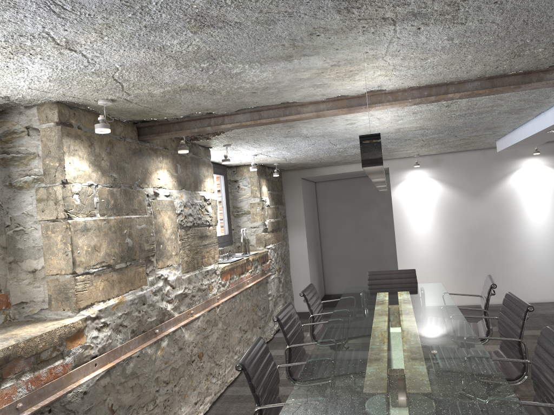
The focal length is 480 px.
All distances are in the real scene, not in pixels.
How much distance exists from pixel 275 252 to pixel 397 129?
8.96ft

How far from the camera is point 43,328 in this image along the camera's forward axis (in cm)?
218

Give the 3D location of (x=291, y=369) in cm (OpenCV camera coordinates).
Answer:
(10, 105, 310)

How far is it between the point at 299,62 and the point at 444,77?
93 centimetres

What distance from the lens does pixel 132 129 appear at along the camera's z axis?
9.96 ft

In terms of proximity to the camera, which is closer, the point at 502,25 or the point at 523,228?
the point at 502,25

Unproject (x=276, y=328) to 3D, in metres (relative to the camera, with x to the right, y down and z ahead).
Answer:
(0.00, 1.53, 6.05)

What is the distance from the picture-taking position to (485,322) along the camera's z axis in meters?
3.61

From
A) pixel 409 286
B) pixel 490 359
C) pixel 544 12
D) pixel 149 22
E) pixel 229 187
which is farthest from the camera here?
pixel 229 187

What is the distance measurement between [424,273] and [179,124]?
4.84 metres

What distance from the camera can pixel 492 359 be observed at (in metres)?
2.43

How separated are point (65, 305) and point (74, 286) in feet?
0.35

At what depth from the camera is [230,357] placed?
4335 millimetres

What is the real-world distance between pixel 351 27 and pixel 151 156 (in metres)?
1.90

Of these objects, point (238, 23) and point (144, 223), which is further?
point (144, 223)

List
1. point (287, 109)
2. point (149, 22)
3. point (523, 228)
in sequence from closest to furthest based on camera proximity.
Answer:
point (149, 22) → point (287, 109) → point (523, 228)

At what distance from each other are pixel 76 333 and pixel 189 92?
1.31 m

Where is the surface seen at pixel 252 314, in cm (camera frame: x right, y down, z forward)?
(-27, 116, 518)

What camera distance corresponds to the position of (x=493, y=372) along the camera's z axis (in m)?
2.14

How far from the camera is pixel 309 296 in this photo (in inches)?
160

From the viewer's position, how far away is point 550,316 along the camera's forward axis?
18.7 ft

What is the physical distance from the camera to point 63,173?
2370 mm

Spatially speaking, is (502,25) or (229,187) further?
(229,187)
